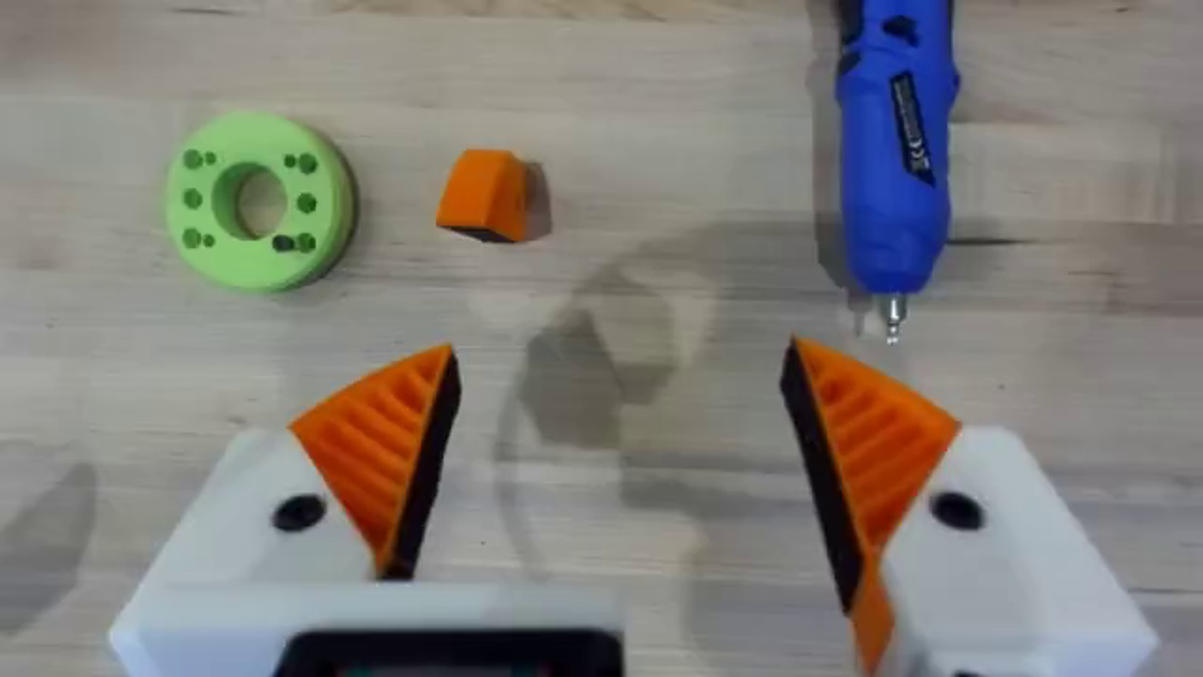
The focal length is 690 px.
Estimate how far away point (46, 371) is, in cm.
36.6
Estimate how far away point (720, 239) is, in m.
0.35
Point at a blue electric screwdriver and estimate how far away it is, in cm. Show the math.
Position in the image: (899, 81)
Endpoints: (843, 172), (946, 172)
Size in the image = 946 - 843 = 103 px
Physical size ≈ 4.4 cm
Distance = focal length · physical size / size in the image = 690 · 4.4 / 103 = 29.5 cm
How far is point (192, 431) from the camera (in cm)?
36.5
